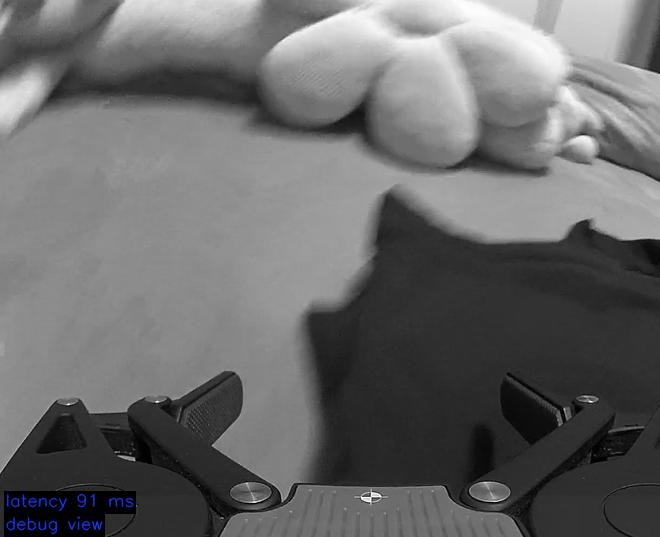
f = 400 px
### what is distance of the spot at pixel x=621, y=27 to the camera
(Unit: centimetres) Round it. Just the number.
159

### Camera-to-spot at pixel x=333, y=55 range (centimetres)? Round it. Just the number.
50

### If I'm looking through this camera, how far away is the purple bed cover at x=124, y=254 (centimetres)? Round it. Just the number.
31

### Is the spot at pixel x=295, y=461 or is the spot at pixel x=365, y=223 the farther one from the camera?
spot at pixel x=365, y=223

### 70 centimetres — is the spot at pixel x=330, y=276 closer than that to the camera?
yes

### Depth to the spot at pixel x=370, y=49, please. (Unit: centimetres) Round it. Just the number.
50

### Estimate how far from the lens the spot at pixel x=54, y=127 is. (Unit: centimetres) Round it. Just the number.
53

